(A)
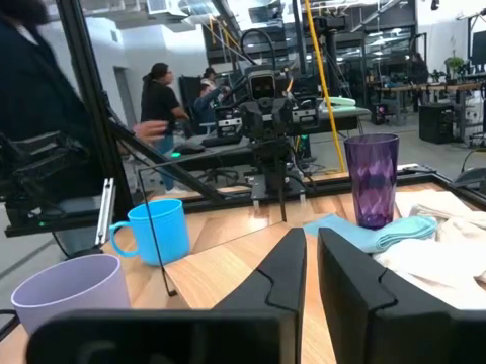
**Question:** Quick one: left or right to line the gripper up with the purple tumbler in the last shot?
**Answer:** right

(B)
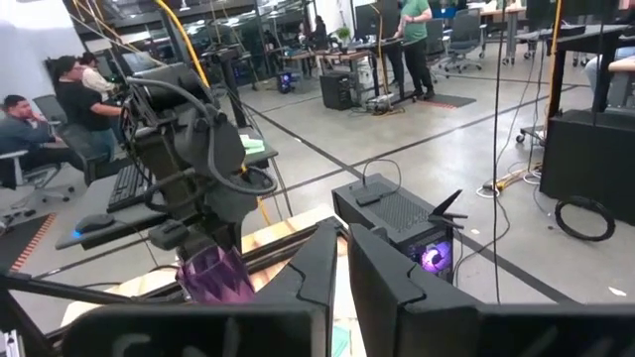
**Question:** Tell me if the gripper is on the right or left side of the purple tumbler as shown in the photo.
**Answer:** right

